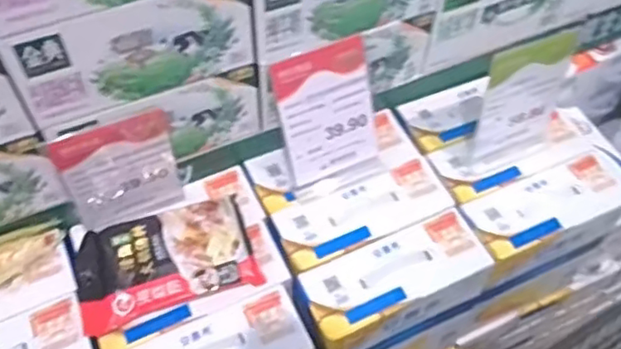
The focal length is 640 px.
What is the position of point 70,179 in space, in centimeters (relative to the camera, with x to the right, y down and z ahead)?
(-31.8, 0.7, 85.6)

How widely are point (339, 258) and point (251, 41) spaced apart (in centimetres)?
33.8

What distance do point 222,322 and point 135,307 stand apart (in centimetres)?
11.9

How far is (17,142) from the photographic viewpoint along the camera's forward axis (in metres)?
0.816

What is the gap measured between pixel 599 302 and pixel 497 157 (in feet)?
2.238

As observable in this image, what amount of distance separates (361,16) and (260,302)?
43.3 cm

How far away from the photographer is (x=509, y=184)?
104.9 centimetres

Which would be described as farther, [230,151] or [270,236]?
[230,151]

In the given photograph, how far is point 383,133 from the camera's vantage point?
1100 millimetres

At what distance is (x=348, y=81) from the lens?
3.151ft

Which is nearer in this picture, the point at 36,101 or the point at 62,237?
the point at 36,101

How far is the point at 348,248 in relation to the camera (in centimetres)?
96.3

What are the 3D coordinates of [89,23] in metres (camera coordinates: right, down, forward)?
(-0.249, -0.170, 0.721)

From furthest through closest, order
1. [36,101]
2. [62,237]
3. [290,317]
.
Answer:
[62,237] → [290,317] → [36,101]

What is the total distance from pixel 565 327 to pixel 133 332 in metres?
1.094

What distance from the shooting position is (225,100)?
3.066 feet

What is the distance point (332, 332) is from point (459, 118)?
458mm

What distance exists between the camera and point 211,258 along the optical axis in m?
0.910

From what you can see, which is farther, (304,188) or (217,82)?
(304,188)

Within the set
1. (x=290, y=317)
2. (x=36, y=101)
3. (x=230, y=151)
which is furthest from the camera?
(x=230, y=151)

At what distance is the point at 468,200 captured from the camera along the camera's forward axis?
40.19 inches

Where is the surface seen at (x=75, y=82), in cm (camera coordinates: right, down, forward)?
(-28.6, -11.2, 78.1)

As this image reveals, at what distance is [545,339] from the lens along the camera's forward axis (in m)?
1.541
